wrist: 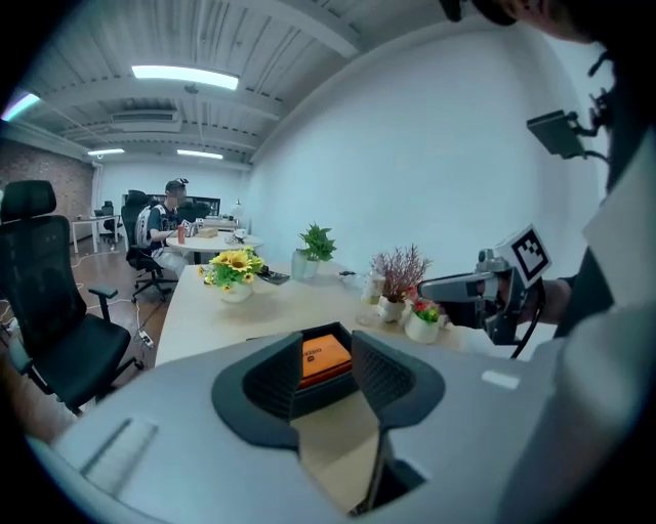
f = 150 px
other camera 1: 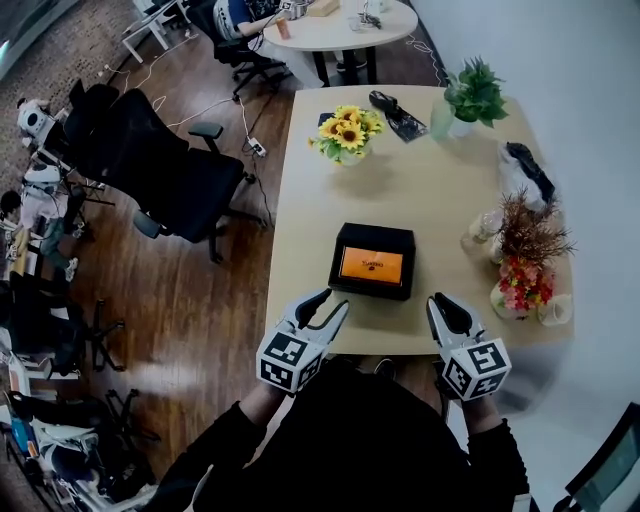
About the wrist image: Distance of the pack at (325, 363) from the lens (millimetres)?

235

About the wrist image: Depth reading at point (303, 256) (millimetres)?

778

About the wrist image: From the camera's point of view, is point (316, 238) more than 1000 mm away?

No.

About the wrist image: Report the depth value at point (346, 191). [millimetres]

1213

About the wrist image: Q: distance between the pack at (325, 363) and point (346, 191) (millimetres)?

1239

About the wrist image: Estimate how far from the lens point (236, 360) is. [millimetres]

65

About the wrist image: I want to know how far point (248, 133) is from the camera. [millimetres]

3129

